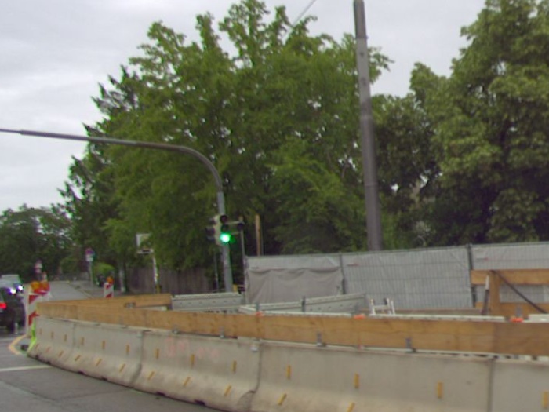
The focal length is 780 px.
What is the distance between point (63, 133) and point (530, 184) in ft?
44.1

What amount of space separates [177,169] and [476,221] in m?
14.2

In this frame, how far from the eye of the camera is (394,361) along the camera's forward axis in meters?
7.37

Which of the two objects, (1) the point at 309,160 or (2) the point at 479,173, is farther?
(1) the point at 309,160

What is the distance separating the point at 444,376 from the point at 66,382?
25.0ft

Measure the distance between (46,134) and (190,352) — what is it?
14.3 m

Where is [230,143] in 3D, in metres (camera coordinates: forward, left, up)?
(33.69, 1.62, 2.49)

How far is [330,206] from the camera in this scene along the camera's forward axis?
27.1 m

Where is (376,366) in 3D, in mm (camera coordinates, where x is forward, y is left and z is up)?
(7560, -976, -1513)

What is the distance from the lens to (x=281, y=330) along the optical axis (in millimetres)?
9009

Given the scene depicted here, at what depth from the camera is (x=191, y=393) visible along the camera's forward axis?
33.8 ft

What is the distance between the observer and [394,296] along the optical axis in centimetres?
1642

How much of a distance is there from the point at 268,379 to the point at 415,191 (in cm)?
1165

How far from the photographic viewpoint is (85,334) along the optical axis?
48.2 ft

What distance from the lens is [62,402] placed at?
1051cm

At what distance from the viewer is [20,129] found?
23525mm

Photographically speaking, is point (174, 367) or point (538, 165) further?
point (538, 165)

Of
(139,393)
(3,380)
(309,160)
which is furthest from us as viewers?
(309,160)

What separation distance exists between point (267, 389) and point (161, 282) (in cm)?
3344

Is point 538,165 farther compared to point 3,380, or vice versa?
point 538,165

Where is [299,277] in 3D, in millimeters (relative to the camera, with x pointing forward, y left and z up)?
(18634, -603, -1626)

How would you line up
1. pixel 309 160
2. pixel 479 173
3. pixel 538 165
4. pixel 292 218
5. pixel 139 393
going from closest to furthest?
pixel 139 393
pixel 479 173
pixel 538 165
pixel 309 160
pixel 292 218

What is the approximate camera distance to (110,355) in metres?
13.3
